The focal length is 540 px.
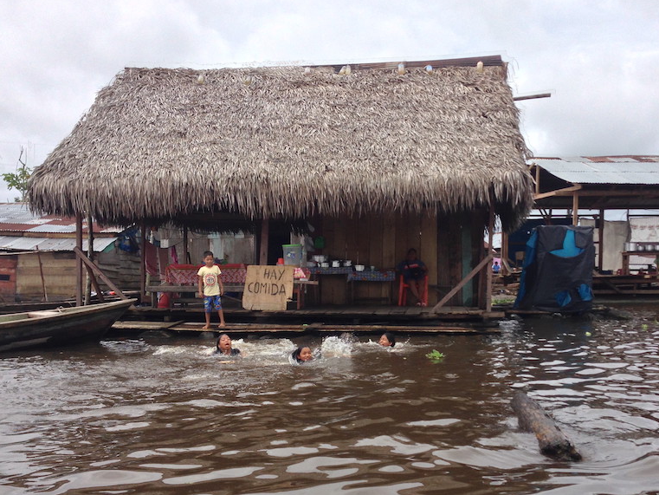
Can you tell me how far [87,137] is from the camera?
1096cm

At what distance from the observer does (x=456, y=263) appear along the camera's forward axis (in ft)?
37.7

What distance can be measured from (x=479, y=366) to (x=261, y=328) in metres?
4.17

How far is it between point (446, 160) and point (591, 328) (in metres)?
4.46

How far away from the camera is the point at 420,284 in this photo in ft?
37.2

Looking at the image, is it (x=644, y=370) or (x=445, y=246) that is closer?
(x=644, y=370)

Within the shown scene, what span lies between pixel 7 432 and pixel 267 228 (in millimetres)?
6298

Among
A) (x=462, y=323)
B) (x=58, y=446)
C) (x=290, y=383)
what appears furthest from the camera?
(x=462, y=323)

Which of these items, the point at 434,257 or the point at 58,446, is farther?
the point at 434,257

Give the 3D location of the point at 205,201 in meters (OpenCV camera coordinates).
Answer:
(-2.22, -0.82, 9.75)

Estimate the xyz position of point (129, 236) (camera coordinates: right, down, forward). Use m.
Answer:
(-4.88, -0.28, 13.28)

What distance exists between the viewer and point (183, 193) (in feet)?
32.1

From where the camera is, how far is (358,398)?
5.82m

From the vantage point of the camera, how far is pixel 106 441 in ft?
14.9

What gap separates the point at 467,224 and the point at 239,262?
5544 millimetres

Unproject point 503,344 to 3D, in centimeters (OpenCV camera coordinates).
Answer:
(294, 164, 917)

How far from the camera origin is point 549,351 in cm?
851

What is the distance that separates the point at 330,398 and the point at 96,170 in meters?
6.82

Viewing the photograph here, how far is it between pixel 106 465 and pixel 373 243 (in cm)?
821

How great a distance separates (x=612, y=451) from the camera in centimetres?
430

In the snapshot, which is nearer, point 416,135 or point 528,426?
point 528,426

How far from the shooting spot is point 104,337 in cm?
1036

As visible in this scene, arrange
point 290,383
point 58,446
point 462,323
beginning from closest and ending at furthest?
1. point 58,446
2. point 290,383
3. point 462,323
